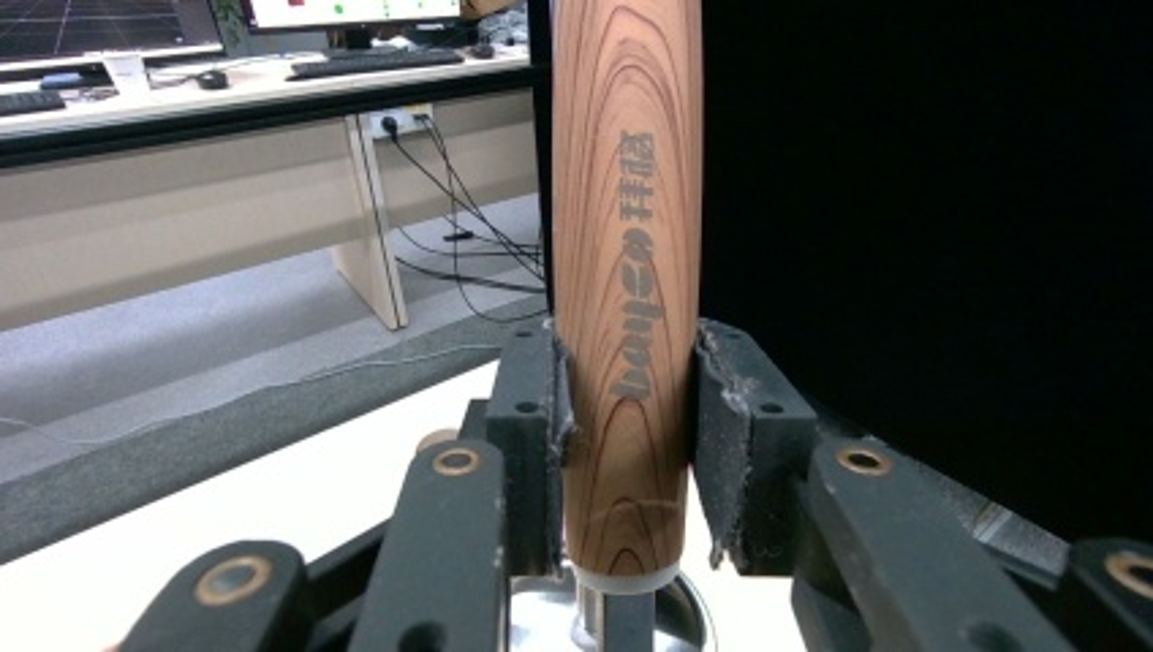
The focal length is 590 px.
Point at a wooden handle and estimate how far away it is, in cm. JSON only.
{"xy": [626, 63], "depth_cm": 9.0}
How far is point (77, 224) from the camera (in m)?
1.274
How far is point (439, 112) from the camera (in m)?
1.624
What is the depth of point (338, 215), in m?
1.593
